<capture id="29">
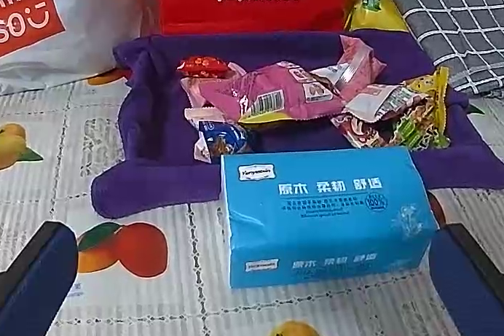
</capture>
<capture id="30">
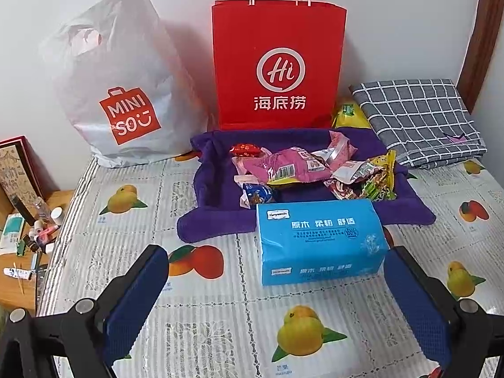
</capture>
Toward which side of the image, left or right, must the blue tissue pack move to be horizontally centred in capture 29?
left

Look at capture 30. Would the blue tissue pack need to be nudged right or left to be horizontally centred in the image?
left

